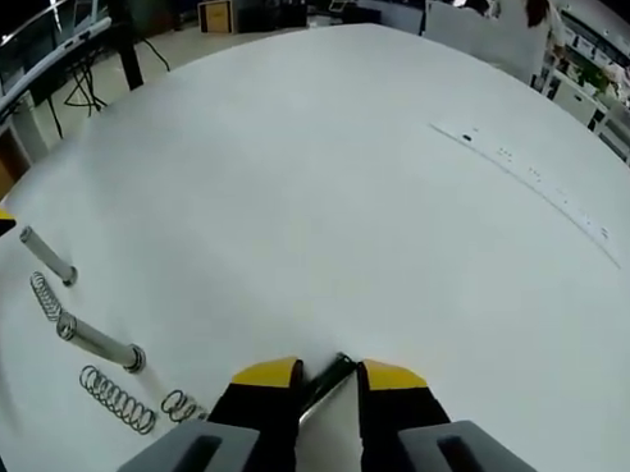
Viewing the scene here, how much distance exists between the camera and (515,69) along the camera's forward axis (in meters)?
0.889

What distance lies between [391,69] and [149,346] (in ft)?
1.582

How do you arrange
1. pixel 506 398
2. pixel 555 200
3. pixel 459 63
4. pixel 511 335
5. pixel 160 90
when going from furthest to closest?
pixel 459 63 → pixel 160 90 → pixel 555 200 → pixel 511 335 → pixel 506 398

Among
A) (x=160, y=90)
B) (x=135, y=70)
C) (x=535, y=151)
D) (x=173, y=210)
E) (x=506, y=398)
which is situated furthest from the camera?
(x=135, y=70)

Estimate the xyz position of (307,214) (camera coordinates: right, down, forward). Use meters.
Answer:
(-0.005, -0.015, 0.181)

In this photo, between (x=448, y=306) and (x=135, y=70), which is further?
(x=135, y=70)

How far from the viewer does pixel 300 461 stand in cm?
9.3

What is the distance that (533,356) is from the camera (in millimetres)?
118

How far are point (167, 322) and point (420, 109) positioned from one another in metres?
0.337

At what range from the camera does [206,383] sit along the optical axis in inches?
4.51

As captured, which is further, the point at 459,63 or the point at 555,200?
the point at 459,63

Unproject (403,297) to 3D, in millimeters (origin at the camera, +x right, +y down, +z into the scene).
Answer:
(51, 35, 146)

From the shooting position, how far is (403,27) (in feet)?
9.616

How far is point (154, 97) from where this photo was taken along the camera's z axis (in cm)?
31.8

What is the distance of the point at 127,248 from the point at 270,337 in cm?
12.4

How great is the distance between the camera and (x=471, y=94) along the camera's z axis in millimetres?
358

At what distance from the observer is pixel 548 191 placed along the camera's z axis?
0.218 m

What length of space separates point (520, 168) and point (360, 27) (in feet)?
2.366

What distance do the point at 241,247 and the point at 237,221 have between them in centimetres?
2.2

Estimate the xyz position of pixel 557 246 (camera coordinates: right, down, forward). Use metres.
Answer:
(0.219, 0.007, 0.172)

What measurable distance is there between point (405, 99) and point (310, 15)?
17.143 feet

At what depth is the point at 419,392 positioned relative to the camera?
0.081m

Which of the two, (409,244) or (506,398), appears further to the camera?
(409,244)
